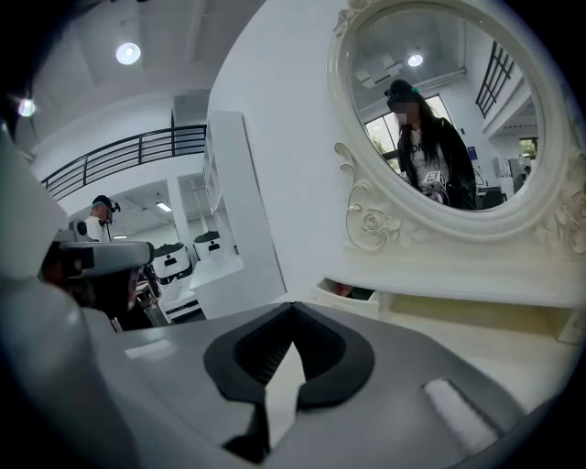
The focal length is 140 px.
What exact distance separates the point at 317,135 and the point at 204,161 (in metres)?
1.428

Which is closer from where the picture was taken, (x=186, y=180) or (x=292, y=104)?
(x=292, y=104)

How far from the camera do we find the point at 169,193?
209.1 centimetres

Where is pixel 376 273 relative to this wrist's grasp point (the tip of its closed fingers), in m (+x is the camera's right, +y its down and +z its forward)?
(0.185, 0.031, 0.152)

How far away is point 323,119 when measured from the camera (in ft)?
1.225

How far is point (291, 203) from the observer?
2.150 feet

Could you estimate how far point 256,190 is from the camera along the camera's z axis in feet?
2.915

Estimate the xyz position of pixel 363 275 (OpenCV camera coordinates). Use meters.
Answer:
(0.150, 0.089, 0.268)

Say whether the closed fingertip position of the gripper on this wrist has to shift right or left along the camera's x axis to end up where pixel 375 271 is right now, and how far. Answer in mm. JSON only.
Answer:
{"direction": "right", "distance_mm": 188}

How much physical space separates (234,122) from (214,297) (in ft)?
3.892

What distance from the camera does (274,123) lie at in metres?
0.581

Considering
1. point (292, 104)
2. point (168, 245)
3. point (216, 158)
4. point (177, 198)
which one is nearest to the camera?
point (292, 104)

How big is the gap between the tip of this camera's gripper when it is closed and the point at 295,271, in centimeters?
72.4

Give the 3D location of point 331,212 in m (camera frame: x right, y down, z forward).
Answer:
(0.139, -0.076, 0.472)

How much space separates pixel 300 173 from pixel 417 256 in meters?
0.493

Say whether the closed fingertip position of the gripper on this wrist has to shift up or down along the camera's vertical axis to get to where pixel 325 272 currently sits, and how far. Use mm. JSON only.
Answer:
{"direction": "down", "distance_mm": 43}

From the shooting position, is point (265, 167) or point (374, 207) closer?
point (374, 207)

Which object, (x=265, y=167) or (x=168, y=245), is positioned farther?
(x=168, y=245)

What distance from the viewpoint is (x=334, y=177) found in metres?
0.421

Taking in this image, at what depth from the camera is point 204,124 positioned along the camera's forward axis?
8.085 feet

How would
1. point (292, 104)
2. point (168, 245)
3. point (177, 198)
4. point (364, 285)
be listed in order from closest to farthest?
point (364, 285)
point (292, 104)
point (168, 245)
point (177, 198)

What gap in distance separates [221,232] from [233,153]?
0.884 metres

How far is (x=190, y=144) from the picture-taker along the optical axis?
2.350 meters

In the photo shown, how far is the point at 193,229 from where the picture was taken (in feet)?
10.154

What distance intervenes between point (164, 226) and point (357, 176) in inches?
199.61

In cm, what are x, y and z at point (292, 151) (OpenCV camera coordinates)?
(0.0, -35.5, 54.5)

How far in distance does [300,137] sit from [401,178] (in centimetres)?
40.9
